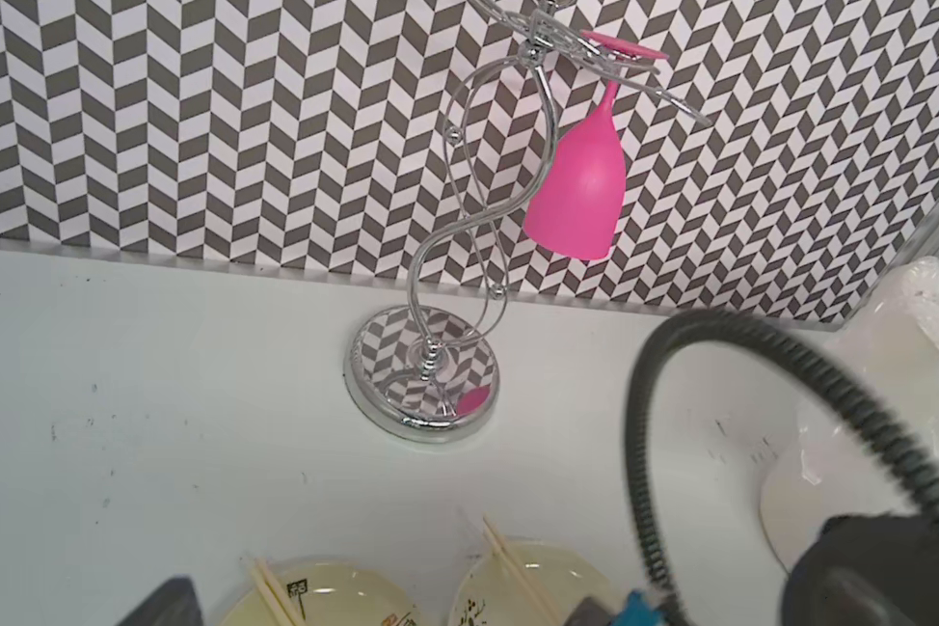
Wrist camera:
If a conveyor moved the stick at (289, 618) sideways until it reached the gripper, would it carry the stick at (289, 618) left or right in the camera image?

right

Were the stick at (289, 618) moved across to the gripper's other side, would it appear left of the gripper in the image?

no

